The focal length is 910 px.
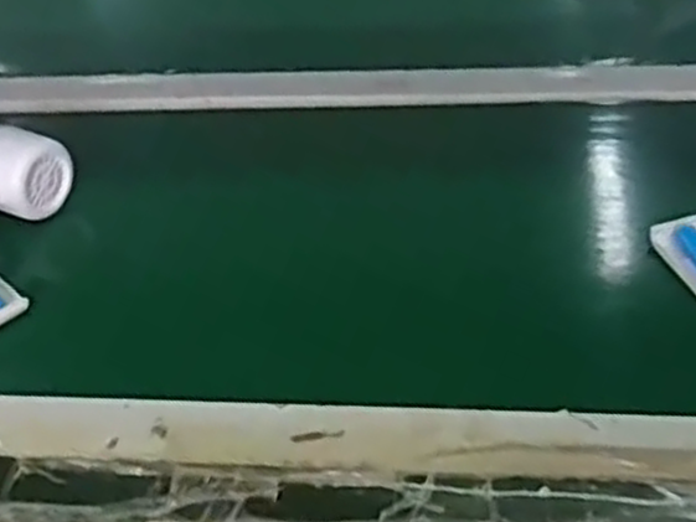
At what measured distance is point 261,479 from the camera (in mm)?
465

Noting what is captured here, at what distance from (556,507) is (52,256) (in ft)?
1.297

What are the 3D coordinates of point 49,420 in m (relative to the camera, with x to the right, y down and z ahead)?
(-0.165, 0.088, 0.499)

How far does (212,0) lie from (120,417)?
0.668m

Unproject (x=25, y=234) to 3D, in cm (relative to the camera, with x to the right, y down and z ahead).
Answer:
(-23.2, -1.9, 65.0)

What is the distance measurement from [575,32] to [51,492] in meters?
0.620

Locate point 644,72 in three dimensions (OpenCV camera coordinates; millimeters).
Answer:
(232, -148, 724)

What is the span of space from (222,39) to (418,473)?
27.93 inches

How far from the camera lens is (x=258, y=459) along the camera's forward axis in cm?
47.6

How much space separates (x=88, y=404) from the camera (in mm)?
505

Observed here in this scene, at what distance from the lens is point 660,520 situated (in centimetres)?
43.4

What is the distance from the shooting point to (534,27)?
85.9 centimetres

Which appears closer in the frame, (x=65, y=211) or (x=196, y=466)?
(x=196, y=466)

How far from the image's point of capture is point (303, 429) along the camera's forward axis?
1.605ft

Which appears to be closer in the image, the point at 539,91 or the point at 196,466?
the point at 196,466

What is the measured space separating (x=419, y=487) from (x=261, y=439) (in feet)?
0.289

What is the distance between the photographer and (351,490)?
1.509 feet

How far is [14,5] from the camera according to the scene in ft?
3.378

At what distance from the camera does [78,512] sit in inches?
18.08
